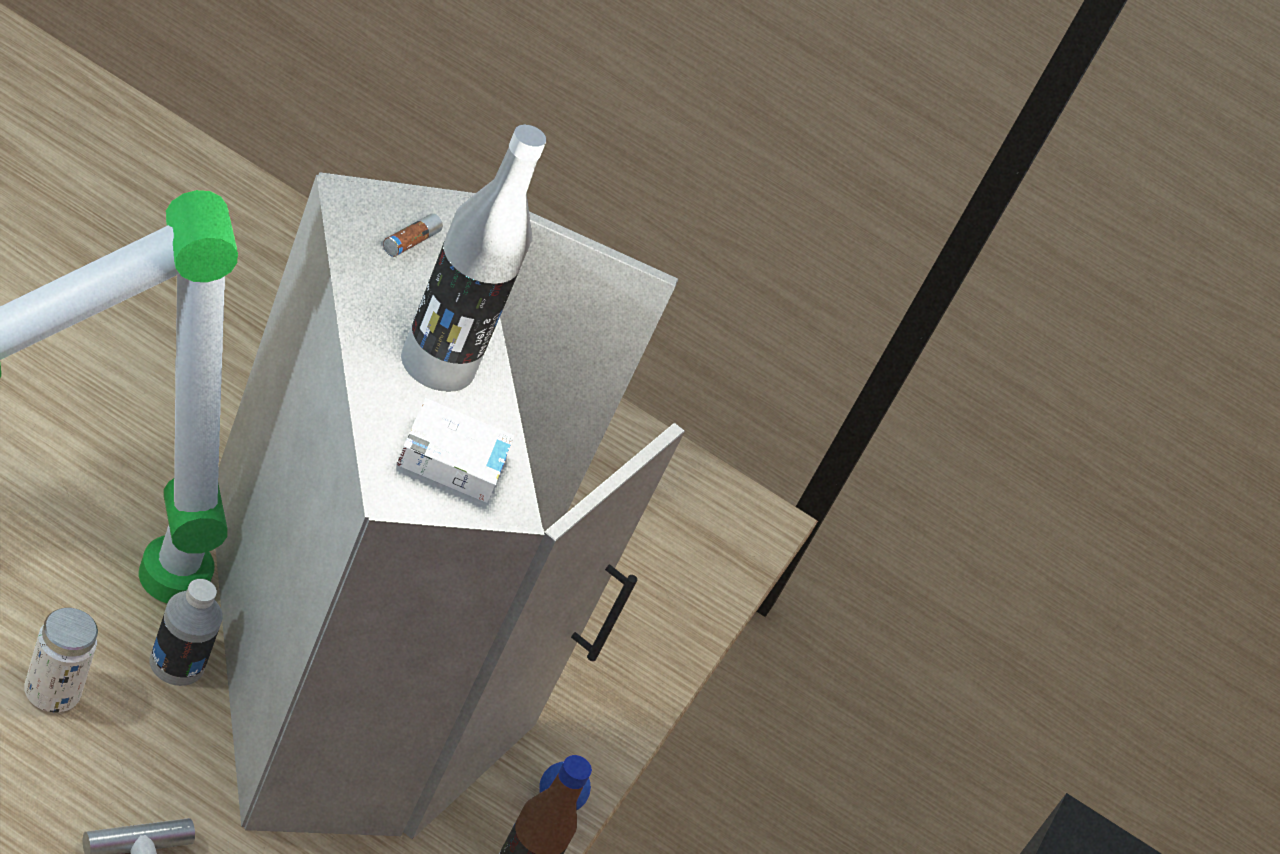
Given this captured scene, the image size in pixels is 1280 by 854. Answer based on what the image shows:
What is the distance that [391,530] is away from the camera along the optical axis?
2.378 m

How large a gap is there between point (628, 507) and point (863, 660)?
1.954 metres

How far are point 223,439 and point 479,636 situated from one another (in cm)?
66.7

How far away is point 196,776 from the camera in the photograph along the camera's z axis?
2725mm

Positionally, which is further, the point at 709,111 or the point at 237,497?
the point at 709,111

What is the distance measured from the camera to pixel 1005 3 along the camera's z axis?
20.103ft

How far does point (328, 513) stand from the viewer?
248.8 centimetres

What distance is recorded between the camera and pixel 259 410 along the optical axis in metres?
2.806

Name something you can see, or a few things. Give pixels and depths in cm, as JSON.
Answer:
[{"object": "box", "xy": [455, 450], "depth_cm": 242.0}, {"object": "jar", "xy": [61, 660], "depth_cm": 265.2}]

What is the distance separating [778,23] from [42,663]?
341.3 cm

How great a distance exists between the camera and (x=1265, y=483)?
17.065 feet

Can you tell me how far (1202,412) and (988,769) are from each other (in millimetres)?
1217

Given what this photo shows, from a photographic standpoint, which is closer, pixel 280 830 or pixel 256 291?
pixel 280 830

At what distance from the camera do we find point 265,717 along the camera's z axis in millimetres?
2647

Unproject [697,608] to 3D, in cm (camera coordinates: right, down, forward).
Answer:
(7.0, 22.1, 313.8)

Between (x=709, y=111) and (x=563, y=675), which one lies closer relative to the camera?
(x=563, y=675)

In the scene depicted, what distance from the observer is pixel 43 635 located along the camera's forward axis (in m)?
2.653

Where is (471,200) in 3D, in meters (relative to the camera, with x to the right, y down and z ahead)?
(-0.156, -0.210, 2.390)
